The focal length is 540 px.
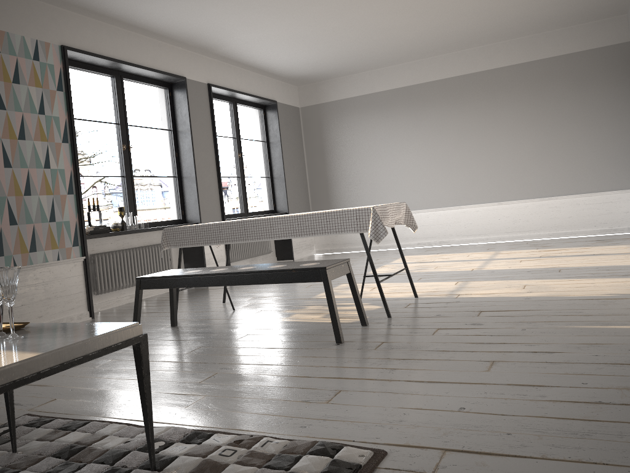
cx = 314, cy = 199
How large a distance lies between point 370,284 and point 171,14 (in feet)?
11.4

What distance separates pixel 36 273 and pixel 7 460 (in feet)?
9.93

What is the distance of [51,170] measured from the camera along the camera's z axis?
498 centimetres

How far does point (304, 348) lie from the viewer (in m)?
3.22

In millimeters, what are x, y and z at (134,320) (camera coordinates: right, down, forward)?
(-1308, 878, 3943)

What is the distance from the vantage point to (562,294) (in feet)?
13.0

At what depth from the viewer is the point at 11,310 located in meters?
1.73

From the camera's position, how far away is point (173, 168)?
6853mm

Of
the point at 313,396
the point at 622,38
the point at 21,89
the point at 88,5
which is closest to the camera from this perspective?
the point at 313,396

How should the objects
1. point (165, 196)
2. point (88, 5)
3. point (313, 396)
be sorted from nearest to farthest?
point (313, 396)
point (88, 5)
point (165, 196)

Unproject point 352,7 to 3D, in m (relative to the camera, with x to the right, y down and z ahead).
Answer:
(0.42, -2.14, 6.10)

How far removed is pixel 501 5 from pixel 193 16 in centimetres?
366

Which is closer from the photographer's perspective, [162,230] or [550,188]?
[162,230]

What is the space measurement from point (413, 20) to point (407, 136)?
2442 millimetres

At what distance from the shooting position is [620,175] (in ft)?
24.9

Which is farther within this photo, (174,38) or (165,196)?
(165,196)

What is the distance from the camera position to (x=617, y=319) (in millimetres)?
3105

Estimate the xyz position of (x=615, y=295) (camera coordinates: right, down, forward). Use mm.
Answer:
(2055, 656, 3721)

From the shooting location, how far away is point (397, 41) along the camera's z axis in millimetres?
7604

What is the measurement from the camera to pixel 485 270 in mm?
5502

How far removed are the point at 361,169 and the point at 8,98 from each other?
5729 millimetres

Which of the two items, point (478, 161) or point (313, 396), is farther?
point (478, 161)

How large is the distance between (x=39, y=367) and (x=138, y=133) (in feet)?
167
